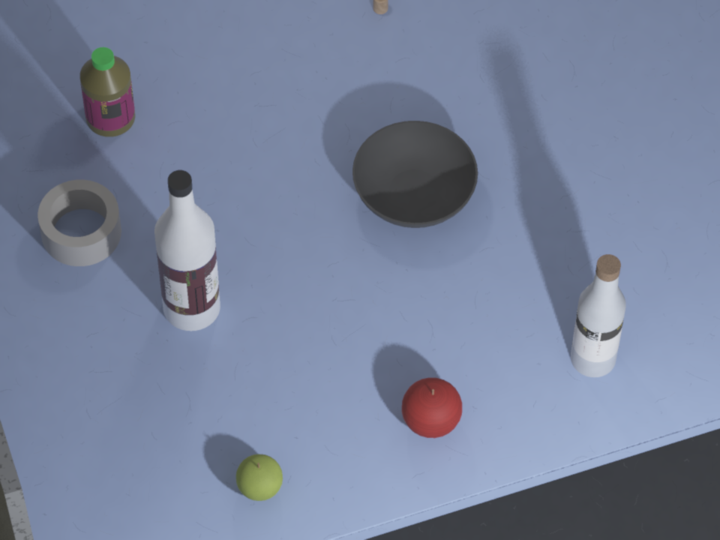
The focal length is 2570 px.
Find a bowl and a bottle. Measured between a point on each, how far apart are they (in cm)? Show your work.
Bowl: pixel (415, 173), depth ≈ 352.4 cm
Bottle: pixel (187, 259), depth ≈ 324.3 cm
Offset across the image ≈ 31.7 cm
Depth offset = 352.4 − 324.3 = 28.1 cm
Straight-line distance = √(offset across the image² + depth offset²) = √(31.7² + 28.1²) = 42.4 cm
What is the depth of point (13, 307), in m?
3.41
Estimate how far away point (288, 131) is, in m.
3.56
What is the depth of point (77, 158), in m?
3.54
